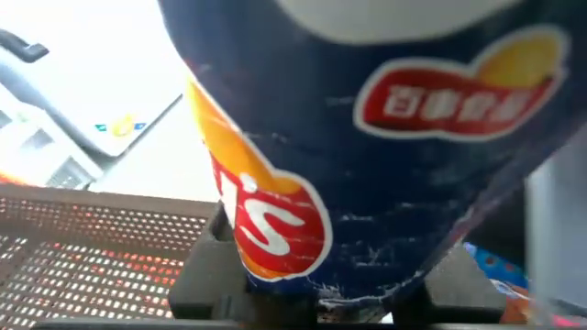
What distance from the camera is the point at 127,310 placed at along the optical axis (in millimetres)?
326

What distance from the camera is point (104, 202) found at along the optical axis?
333 millimetres

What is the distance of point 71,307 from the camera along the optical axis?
33.6 centimetres
